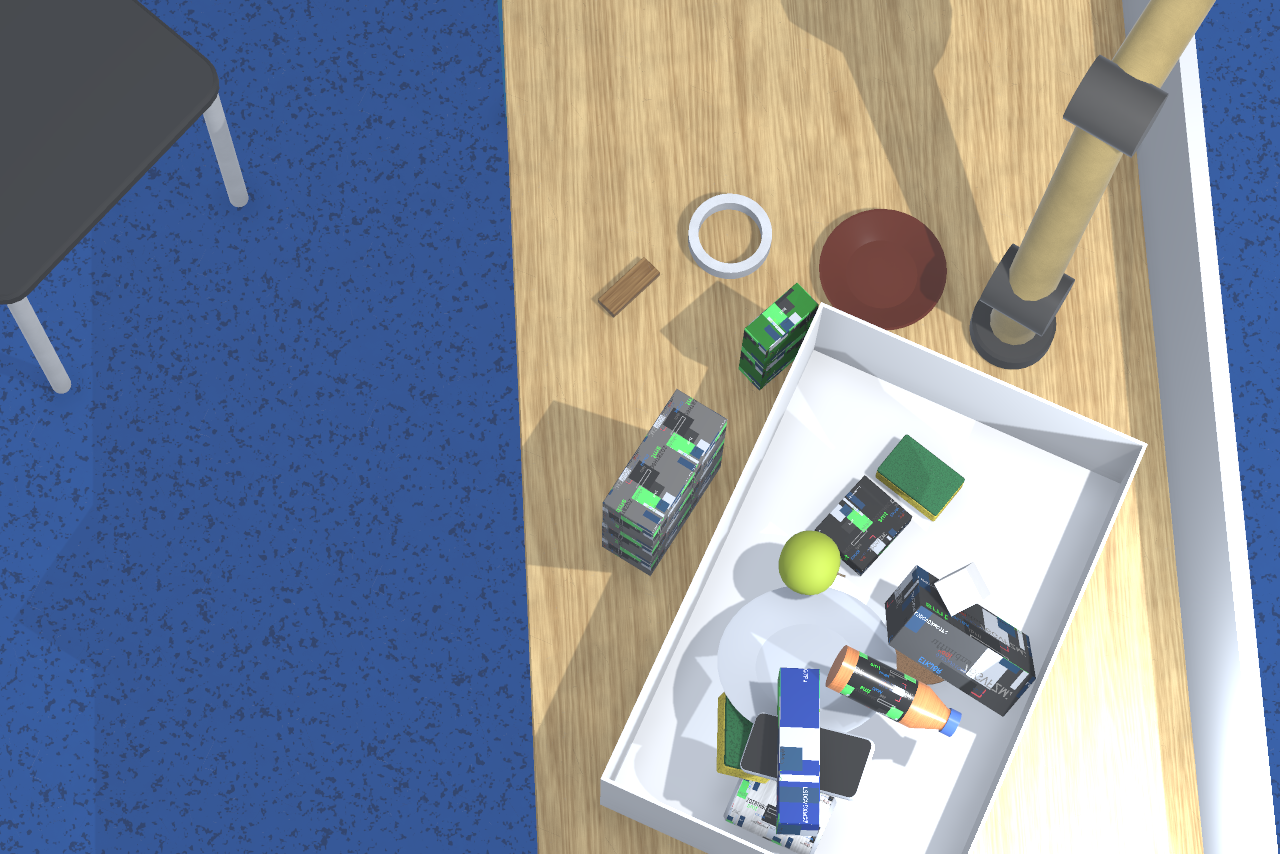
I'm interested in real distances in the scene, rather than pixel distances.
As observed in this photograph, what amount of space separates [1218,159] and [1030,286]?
4.354 ft

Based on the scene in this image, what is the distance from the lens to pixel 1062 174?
357.2 centimetres

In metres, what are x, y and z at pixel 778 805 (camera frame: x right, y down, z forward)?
(0.150, 0.411, 3.644)

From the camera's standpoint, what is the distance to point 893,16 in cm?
408.3

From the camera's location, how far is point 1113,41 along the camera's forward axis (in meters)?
4.08

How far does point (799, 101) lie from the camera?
13.291ft

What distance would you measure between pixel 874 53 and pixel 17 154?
1.20m

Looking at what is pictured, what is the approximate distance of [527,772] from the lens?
15.531 feet

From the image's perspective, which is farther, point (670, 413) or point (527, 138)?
point (527, 138)

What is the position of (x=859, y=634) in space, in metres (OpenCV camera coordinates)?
(0.249, 0.235, 3.803)

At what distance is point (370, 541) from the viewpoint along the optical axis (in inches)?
189.82

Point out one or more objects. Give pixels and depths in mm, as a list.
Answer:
- cube (962,588): 3728 mm

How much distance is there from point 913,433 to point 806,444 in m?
0.13

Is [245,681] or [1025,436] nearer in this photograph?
[1025,436]

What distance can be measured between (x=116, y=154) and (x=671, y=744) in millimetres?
1224

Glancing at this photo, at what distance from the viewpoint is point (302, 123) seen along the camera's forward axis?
499.3 cm

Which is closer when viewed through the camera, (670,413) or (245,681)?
(670,413)

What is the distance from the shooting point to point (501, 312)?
4.92 metres
